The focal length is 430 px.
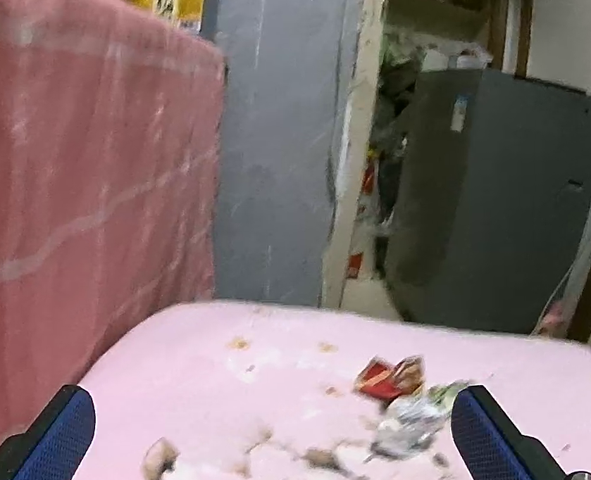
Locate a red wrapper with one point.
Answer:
[389,374]

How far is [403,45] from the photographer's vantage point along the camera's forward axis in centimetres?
176.5

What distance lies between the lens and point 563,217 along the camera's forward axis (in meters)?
1.136

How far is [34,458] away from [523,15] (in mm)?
2158

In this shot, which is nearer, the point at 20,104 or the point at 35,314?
the point at 20,104

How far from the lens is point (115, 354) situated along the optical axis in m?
0.284

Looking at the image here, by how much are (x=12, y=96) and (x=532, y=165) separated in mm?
1236

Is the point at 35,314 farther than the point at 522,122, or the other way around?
the point at 522,122

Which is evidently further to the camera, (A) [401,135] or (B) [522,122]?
(A) [401,135]

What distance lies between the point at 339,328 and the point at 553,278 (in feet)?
3.758

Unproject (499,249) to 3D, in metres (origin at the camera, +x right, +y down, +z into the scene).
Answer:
(0.594, 0.021, 1.159)

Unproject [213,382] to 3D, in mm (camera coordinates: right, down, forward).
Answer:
(-52, 91, 264)

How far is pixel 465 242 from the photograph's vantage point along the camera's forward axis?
1149 mm

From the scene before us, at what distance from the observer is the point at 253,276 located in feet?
2.565

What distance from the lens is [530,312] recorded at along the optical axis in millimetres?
1232

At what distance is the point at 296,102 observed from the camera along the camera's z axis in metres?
0.688

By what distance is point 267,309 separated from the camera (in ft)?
1.206

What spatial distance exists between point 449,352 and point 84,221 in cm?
30.4
